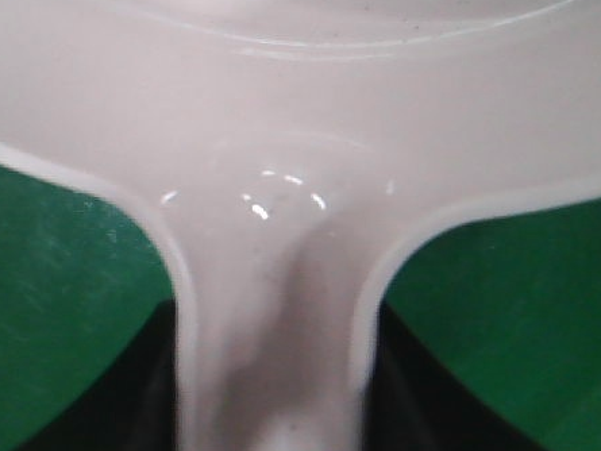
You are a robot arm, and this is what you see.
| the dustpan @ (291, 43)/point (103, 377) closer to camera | point (103, 377) |
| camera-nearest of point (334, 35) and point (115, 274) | point (334, 35) |
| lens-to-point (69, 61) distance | 12.5 centimeters |
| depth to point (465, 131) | 11.8 centimeters |
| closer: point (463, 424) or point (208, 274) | point (463, 424) |
